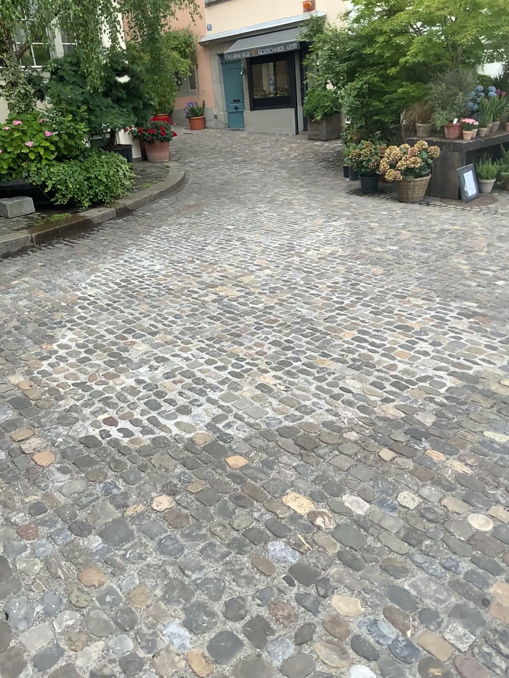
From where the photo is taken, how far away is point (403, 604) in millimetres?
1779

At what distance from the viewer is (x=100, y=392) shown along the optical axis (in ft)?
10.2

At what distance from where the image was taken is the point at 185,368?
11.0 feet

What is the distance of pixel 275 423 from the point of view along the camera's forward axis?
2766 millimetres

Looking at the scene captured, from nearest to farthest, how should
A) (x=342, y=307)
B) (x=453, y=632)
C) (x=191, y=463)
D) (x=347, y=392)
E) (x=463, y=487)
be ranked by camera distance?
(x=453, y=632)
(x=463, y=487)
(x=191, y=463)
(x=347, y=392)
(x=342, y=307)

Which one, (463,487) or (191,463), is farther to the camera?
(191,463)

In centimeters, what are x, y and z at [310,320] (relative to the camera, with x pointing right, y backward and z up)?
(40, -397, 8)

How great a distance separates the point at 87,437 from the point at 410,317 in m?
2.34

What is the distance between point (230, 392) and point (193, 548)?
3.77 ft

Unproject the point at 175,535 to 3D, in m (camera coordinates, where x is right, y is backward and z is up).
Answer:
(-0.29, -2.08, -0.75)

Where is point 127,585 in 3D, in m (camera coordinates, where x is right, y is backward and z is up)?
(-0.42, -1.87, -0.84)

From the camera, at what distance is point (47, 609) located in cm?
179

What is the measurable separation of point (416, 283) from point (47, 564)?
357 cm

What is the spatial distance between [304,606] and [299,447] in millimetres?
869

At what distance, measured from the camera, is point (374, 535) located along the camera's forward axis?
2055 mm

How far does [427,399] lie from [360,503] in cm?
91

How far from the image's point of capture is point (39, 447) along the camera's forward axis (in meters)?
2.64

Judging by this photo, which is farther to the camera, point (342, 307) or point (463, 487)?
point (342, 307)

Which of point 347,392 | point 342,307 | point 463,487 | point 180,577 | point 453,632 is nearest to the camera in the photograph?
point 453,632

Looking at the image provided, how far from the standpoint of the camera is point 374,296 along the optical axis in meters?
4.36

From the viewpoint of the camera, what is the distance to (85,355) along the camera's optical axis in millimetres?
3576

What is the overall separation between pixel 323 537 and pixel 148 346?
6.45 ft

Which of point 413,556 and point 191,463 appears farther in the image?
point 191,463
